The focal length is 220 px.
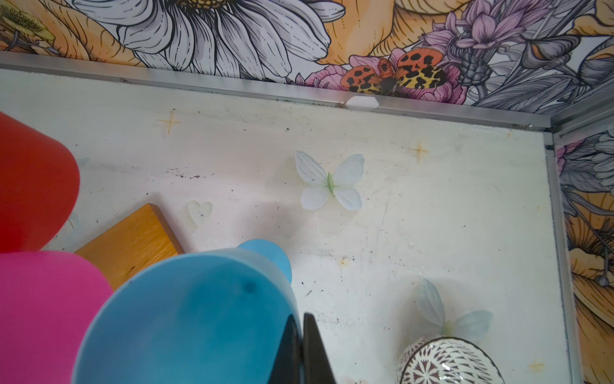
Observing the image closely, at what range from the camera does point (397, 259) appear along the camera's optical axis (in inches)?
11.71

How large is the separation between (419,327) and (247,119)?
0.363m

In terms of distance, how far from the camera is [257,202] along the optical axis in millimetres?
304

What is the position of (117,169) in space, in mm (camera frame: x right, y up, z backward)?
(-259, 46, -305)

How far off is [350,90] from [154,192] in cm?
33.7

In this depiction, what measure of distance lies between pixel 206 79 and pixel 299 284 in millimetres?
335

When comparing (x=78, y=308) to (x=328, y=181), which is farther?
(x=328, y=181)

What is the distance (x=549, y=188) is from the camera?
1.070 ft

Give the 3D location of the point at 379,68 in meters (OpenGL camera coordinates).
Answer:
(0.115, 0.184, -0.313)

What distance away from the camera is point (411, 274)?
0.295 meters

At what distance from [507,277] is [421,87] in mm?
289

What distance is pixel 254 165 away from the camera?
1.027 feet

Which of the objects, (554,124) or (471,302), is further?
(554,124)

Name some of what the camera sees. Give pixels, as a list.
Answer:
- blue wine glass [185,319]

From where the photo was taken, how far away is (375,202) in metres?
0.311

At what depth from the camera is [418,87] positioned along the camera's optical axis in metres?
0.342

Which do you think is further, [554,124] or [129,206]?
[554,124]

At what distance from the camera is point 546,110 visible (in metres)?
0.361
